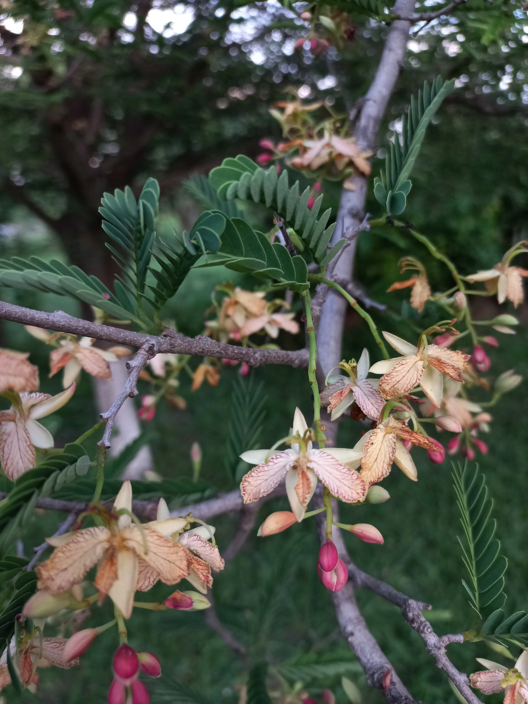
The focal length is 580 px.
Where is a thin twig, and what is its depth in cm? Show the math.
Position in the image: (128, 386)
Endpoints: (98, 444), (153, 338)
Size in pixels = sqrt((153 - 98)**2 + (444 - 338)**2) = 119 px
Physical size ~ 2.5 cm
Distance from the camera = focal length * physical size / size in pixels = 580 * 2.5 / 119 = 12.2 cm
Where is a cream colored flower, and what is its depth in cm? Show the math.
Position in the image: (117, 555)
Endpoints: (37, 570), (182, 546)
Size in pixels = sqrt((182 - 37)**2 + (570 - 546)**2) = 147 px
Physical size ~ 2.9 cm
Distance from the camera = focal length * physical size / size in pixels = 580 * 2.9 / 147 = 11.4 cm
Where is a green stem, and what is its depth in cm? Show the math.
Position in the image: (312, 369)
Endpoints: (307, 290), (319, 445)
Size in pixels = sqrt((319 - 307)**2 + (445 - 290)**2) = 155 px
Physical size ~ 3.5 cm
Distance from the camera = focal length * physical size / size in pixels = 580 * 3.5 / 155 = 13.1 cm
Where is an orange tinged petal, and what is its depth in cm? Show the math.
Position in the image: (73, 559)
Endpoints: (41, 588), (107, 529)
Size in pixels = sqrt((107 - 41)**2 + (588 - 529)**2) = 89 px
Physical size ~ 1.7 cm
Distance from the camera = focal length * physical size / size in pixels = 580 * 1.7 / 89 = 11.1 cm
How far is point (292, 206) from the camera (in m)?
0.146
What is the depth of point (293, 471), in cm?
12.9
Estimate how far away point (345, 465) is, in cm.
12.6
